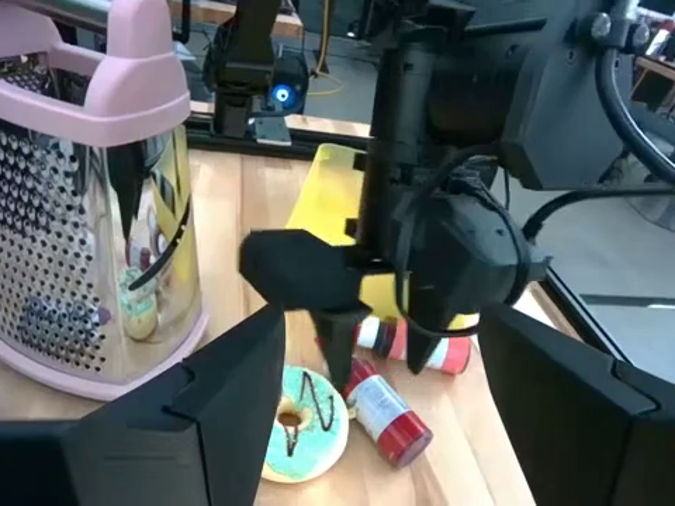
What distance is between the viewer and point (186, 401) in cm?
6.3

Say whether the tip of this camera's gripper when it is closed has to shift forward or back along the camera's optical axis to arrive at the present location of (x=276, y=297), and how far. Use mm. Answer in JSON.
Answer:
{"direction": "forward", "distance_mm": 125}

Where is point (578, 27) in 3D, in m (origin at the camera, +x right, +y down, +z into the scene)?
(0.087, -0.082, 0.162)

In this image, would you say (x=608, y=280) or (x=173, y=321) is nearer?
(x=173, y=321)

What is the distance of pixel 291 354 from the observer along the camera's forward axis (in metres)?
0.389

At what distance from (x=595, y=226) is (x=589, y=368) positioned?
310.3cm

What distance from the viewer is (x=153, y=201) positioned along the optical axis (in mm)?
269

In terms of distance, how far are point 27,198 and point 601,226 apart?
309.9cm

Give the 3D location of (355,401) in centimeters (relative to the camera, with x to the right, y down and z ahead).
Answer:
(1.3, 10.8, 33.6)

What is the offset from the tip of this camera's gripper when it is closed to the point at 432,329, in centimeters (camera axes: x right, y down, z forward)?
(4.4, 2.9, 16.7)

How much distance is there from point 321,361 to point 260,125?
1.431 ft

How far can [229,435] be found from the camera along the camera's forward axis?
0.228 feet

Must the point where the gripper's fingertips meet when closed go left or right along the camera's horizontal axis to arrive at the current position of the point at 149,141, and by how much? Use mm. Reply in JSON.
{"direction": "left", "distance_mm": 115}

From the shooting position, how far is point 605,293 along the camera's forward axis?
7.126 feet

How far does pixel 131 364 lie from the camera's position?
0.307 m

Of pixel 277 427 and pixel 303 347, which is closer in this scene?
pixel 277 427

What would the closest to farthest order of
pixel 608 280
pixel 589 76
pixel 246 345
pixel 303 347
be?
pixel 246 345 < pixel 589 76 < pixel 303 347 < pixel 608 280

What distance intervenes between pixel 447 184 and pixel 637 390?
189 mm

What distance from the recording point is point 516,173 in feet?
0.590

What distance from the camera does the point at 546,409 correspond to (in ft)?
0.253

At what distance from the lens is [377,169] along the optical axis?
0.253m

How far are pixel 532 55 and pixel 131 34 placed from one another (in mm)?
177

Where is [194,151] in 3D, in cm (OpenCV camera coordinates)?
(-20.2, -14.4, 65.2)

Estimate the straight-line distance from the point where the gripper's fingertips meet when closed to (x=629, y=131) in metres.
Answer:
0.122

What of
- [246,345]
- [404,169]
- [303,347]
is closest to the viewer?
[246,345]

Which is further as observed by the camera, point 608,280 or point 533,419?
point 608,280

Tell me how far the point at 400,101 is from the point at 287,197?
1.235 ft
